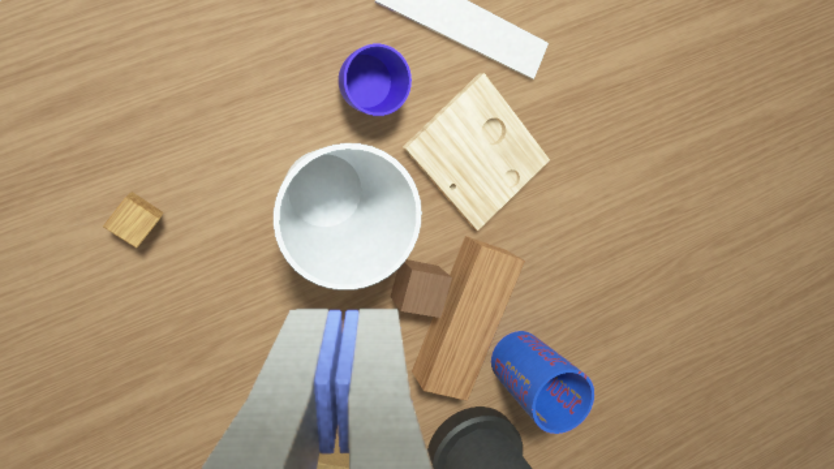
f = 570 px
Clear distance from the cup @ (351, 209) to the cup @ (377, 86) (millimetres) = 28
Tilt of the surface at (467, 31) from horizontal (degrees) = 0
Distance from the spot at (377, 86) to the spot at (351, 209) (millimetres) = 96
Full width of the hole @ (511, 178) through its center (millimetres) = 15
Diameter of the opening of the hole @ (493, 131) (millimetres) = 22
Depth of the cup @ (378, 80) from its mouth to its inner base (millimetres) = 41
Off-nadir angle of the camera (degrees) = 22
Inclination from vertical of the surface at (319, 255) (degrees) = 7
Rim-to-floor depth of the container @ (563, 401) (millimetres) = 74
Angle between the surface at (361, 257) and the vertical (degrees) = 7
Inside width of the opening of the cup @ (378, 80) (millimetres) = 44
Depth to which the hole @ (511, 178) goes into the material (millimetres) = 6
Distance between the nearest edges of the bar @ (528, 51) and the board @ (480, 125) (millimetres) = 14
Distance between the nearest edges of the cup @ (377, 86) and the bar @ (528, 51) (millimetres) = 34
